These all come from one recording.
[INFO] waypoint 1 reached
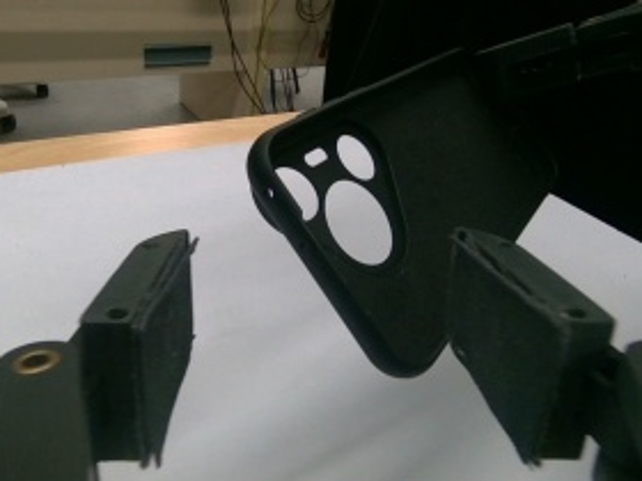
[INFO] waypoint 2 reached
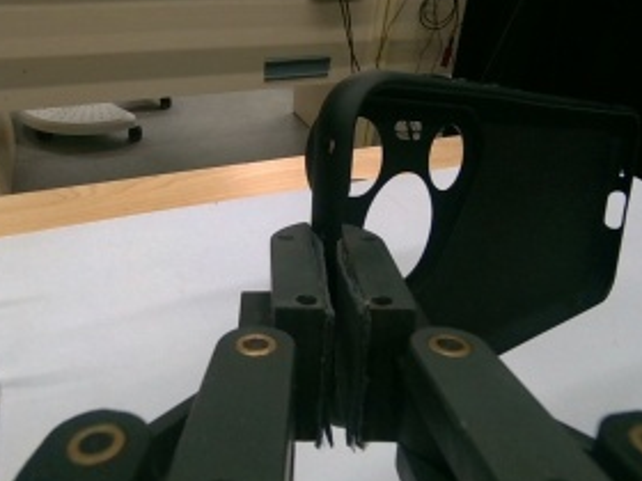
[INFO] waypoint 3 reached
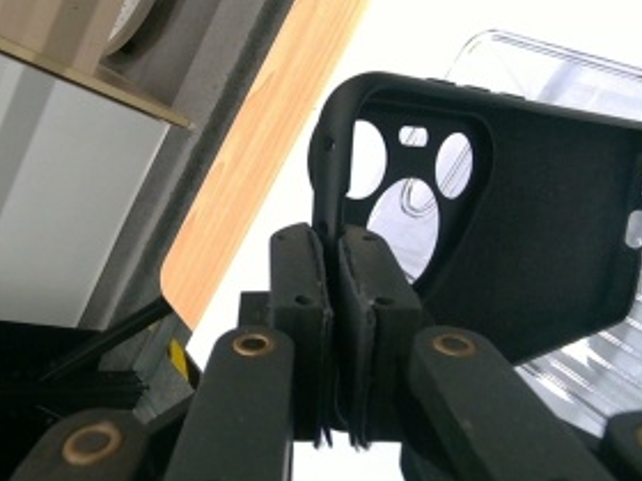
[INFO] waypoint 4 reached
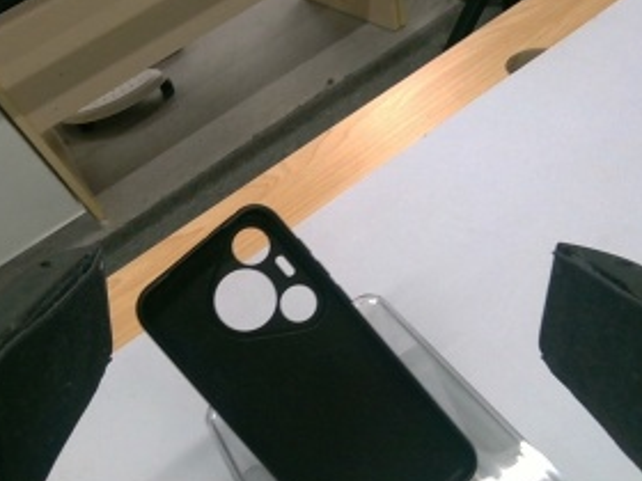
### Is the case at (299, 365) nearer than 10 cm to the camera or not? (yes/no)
no

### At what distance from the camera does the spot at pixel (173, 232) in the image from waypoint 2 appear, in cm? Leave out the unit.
36.3

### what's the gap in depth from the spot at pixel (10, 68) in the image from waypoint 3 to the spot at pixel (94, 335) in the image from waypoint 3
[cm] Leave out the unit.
18.3

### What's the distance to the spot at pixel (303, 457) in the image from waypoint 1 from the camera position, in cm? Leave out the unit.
21.9

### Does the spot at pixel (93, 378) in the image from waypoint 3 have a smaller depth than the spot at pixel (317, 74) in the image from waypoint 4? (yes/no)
yes

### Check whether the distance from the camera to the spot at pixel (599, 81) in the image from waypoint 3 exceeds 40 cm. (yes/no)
no

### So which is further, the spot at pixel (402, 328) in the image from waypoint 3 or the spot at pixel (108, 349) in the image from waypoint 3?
spot at pixel (108, 349) in the image from waypoint 3

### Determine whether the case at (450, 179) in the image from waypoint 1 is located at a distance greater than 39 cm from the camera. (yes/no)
no

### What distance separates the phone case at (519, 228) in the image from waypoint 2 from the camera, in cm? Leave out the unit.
16.9

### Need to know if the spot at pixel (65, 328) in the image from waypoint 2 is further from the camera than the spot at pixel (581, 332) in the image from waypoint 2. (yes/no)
no

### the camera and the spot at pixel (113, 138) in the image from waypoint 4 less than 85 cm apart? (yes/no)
no

